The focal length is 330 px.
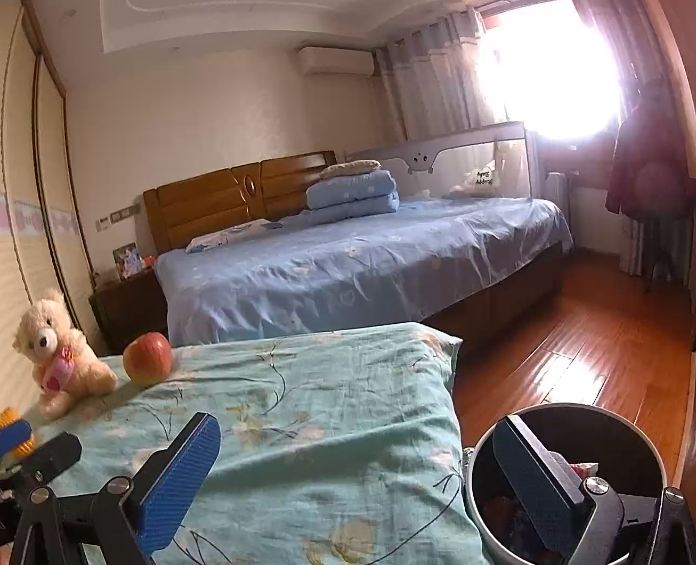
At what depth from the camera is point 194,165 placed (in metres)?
2.407

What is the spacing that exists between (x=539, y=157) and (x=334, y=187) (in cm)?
121.5

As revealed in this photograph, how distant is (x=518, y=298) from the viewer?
4.225ft

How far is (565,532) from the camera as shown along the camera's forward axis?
49 mm

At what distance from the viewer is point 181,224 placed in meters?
2.341

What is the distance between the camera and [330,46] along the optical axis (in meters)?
2.762

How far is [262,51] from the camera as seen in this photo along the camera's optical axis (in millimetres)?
2545

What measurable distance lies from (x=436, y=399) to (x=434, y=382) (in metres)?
0.032

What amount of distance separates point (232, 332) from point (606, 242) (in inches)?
100.72

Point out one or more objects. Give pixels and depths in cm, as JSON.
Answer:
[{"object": "cloth", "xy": [294, 435], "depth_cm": 30.5}, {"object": "round trash bin", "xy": [619, 452], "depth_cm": 22.1}]

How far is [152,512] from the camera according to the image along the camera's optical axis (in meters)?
0.058

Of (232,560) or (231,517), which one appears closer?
(232,560)

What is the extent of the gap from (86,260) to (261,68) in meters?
2.281

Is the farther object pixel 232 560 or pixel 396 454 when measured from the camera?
pixel 396 454

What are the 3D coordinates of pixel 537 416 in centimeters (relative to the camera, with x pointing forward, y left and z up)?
(28.6, -20.3, -13.7)

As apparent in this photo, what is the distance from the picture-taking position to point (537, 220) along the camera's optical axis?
129.0 cm

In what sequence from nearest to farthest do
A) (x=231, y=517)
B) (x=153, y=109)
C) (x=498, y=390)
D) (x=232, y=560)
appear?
(x=232, y=560) → (x=231, y=517) → (x=498, y=390) → (x=153, y=109)

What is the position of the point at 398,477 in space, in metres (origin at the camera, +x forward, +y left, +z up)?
(0.229, -0.041, -0.157)
